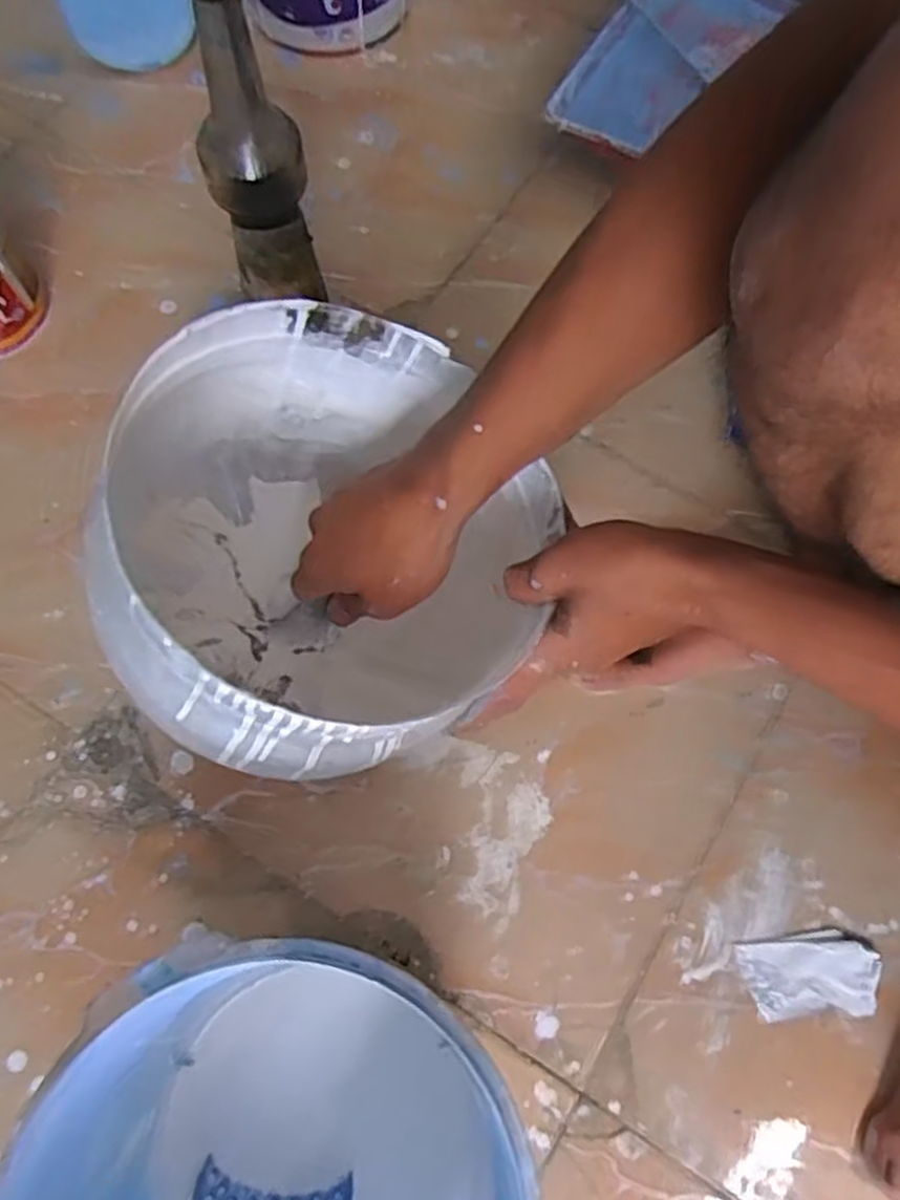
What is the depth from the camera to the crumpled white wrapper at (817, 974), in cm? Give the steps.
Opposite edges: (738, 972), (882, 964)
Actual size across the line of sight ≈ 9.2 cm
Apparent size = sqrt((882 - 738)^2 + (972 - 964)^2) = 144 px
Focal length ≈ 810 px
Distance = focal length * actual size / apparent size = 810 * 9.2 / 144 = 51.7 cm
